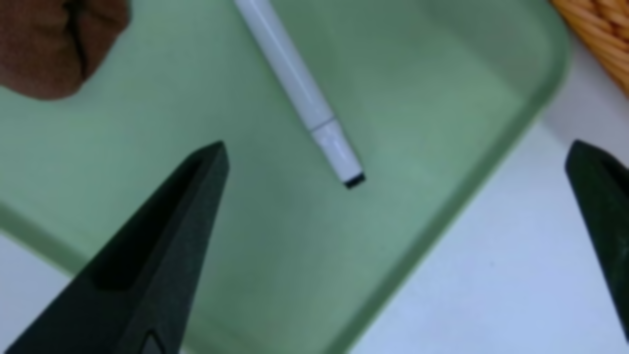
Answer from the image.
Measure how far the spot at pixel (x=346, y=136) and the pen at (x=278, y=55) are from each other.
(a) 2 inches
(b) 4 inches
a
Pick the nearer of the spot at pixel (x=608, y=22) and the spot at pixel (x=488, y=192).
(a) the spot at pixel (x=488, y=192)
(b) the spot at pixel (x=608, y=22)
b
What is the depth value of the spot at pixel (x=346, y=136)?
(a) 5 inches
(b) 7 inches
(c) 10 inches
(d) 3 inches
c
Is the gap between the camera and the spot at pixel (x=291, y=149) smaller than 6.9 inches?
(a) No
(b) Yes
a
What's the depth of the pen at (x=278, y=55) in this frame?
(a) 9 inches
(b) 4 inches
a
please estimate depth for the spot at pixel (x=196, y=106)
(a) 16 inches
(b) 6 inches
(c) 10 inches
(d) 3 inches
c
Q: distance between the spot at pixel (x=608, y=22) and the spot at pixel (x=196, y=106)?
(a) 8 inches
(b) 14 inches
a
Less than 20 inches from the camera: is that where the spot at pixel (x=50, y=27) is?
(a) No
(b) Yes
b
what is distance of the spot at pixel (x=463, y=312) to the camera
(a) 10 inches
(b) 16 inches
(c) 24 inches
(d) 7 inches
a
